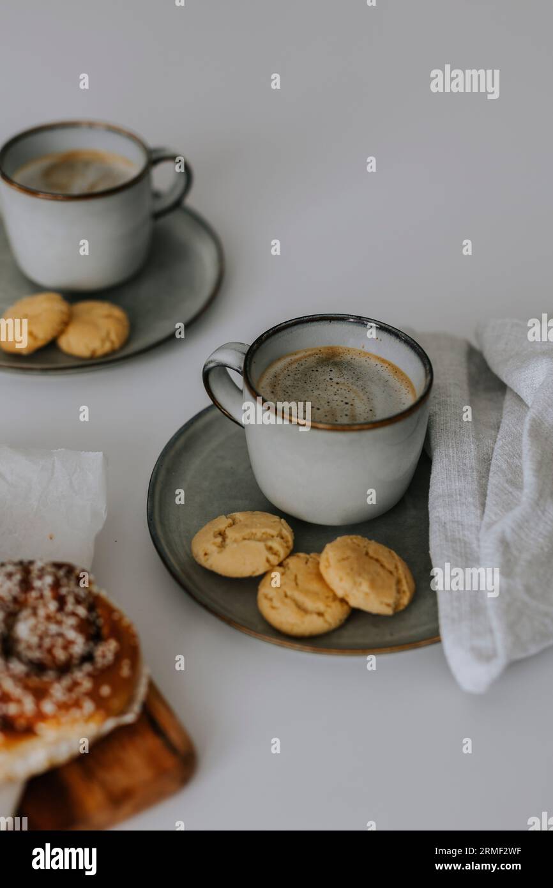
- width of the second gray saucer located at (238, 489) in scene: 6 inches
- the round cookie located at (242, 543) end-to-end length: 2 inches
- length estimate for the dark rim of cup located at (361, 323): 4 inches
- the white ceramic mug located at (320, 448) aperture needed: 4 inches
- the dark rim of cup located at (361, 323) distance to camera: 27 inches
